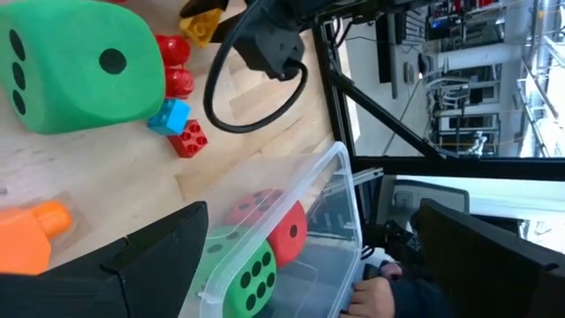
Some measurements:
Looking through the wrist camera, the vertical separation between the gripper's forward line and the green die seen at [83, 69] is 4.9 cm up.
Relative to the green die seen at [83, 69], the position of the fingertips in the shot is lower.
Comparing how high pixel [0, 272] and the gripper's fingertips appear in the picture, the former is lower.
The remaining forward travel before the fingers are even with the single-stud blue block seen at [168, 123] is 17.5 cm.
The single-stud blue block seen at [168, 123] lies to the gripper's left.
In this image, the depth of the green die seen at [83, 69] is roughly 17.3 cm.
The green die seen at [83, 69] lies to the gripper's left.
